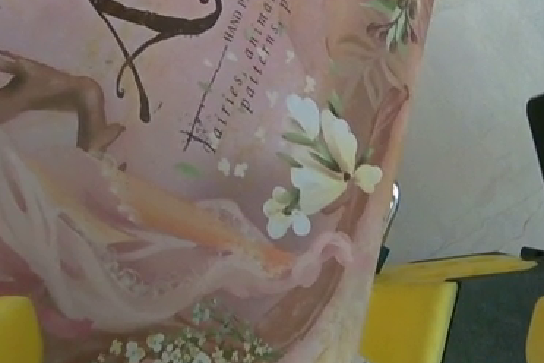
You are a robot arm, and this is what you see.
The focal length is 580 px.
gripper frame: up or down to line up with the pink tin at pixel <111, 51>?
up

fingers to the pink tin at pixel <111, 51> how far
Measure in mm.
67 millimetres

